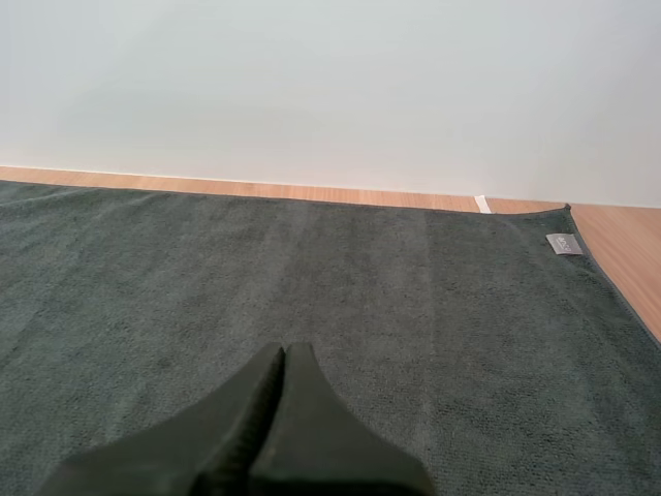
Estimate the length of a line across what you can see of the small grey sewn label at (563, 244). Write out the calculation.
Physical size ~ 3.0 cm
Edges: (549, 244), (578, 244)
Apparent size = 578 - 549 = 29 px
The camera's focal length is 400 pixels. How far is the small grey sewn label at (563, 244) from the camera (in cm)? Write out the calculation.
Distance = focal length * physical size / apparent size = 400 * 3.0 / 29 = 41.4 cm
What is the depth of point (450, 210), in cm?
44.3
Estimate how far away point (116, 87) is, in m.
0.424
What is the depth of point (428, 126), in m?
0.430
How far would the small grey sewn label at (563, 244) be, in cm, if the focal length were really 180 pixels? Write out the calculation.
Distance = focal length * physical size / apparent size = 180 * 3.0 / 29 = 18.6 cm
